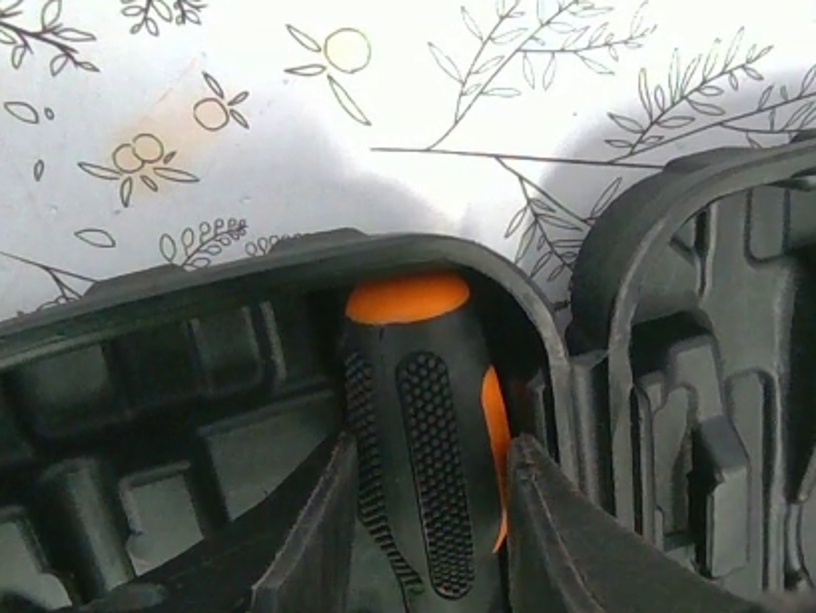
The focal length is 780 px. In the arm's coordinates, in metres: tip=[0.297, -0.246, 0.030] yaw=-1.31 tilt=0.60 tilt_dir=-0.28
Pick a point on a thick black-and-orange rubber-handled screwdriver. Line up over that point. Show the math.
Thick black-and-orange rubber-handled screwdriver: pixel (423, 388)
Where the gripper would land: (427, 451)
Gap right in the image ≈ -0.004 m
Gap up in the image ≈ 0.019 m
Image right, in the arm's axes = (cos(yaw), sin(yaw)) = (cos(-1.31), sin(-1.31)) = (0.258, -0.966)
Image up, in the arm's axes = (-sin(yaw), cos(yaw)) = (0.966, 0.258)
Move = gap right * image right + gap up * image up = -0.004 * (0.258, -0.966) + 0.019 * (0.966, 0.258) = (0.017, 0.009) m
Target = tip + move = (0.297, -0.246) + (0.017, 0.009) = (0.314, -0.237) m
Distance to move = sqrt(0.017^2 + 0.009^2) = 0.019 m
Already lined up (within 0.02 m)? 0.019 < 0.02, so yes
